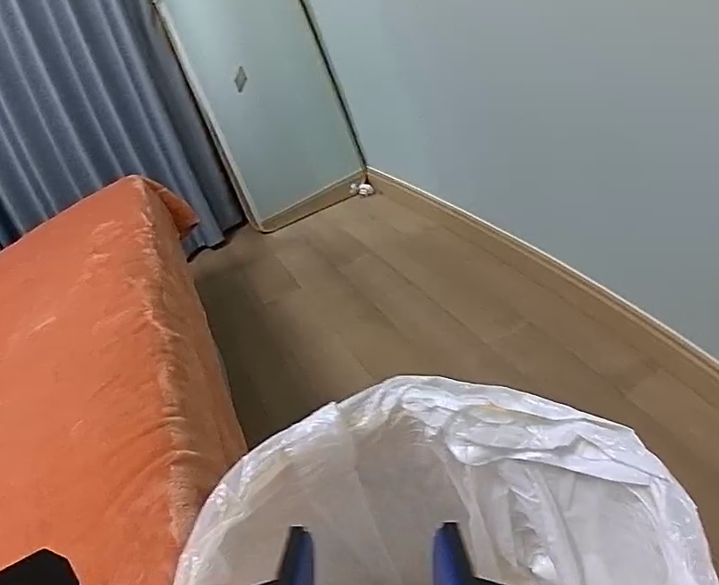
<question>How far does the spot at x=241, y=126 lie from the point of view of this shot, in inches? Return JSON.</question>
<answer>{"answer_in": 77.6}</answer>
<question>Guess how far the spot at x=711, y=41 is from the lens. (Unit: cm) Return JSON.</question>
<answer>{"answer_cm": 59.8}</answer>
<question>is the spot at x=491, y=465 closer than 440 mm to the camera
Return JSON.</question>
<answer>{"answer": true}</answer>
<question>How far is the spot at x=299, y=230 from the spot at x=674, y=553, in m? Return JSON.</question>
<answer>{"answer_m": 1.855}</answer>
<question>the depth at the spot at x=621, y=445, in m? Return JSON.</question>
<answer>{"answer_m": 0.237}</answer>
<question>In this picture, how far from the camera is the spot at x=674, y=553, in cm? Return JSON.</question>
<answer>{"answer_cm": 18.4}</answer>
